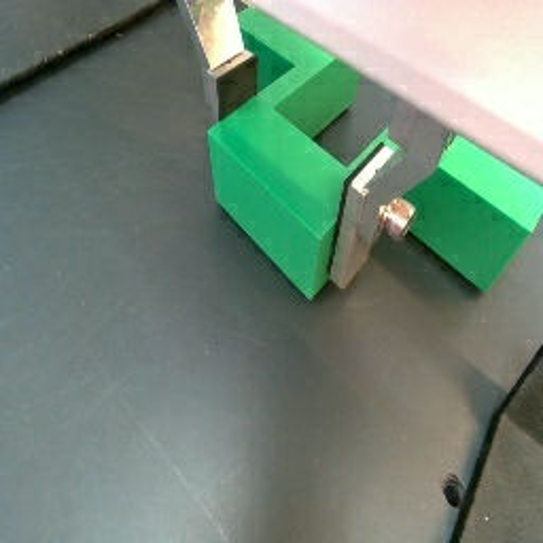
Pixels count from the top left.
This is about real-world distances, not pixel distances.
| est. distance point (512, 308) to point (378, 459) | 8 centimeters |
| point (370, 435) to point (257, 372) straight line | 4 centimeters |
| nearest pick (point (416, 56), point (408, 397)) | point (416, 56) |
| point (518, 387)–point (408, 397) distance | 3 centimeters |
